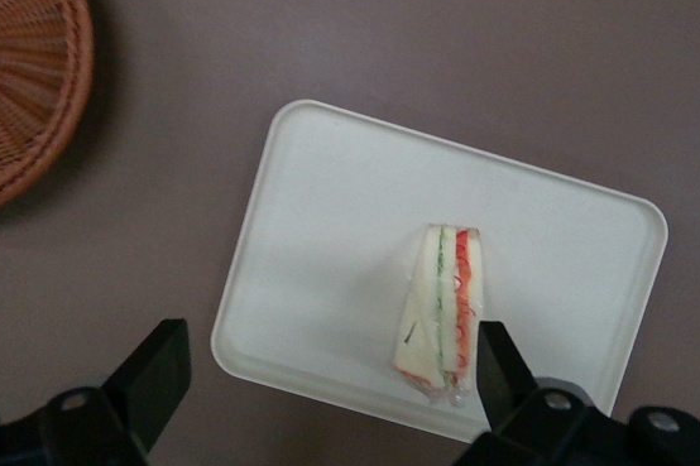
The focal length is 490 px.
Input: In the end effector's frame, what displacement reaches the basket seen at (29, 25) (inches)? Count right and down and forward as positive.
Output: [-11.4, -5.3, 11.6]
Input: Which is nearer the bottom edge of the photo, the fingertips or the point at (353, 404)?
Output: the point at (353, 404)
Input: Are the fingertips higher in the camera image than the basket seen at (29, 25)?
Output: no
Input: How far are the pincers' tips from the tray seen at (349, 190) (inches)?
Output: 11.5
